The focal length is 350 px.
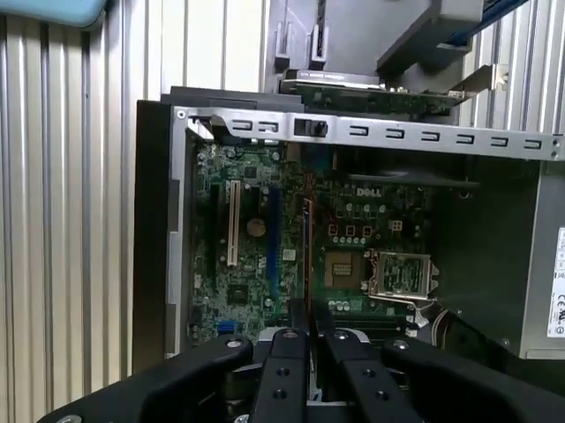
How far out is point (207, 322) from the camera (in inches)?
14.69

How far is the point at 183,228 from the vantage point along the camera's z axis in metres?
0.215

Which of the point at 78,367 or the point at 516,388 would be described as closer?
the point at 516,388

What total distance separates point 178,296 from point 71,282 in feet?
0.738

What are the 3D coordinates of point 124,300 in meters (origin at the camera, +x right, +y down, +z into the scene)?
(-0.172, 0.093, 0.377)

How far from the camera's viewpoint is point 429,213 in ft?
1.251

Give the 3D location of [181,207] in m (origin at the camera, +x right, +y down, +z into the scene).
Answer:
(-0.062, -0.005, 0.213)

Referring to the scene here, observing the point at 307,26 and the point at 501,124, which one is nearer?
the point at 307,26

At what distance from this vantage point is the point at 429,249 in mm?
380

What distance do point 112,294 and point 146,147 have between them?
0.240 meters

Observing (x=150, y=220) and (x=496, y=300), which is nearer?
(x=150, y=220)

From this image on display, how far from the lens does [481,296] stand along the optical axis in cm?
28.9

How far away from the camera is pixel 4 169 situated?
1.167ft

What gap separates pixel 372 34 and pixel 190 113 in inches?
9.78

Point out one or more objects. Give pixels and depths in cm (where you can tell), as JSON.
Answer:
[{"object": "ram", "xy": [306, 239]}, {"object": "socket", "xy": [399, 272], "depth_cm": 38.2}]

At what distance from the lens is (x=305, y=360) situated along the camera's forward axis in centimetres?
9.8

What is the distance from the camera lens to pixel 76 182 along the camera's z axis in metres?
0.361

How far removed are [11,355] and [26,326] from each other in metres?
0.038
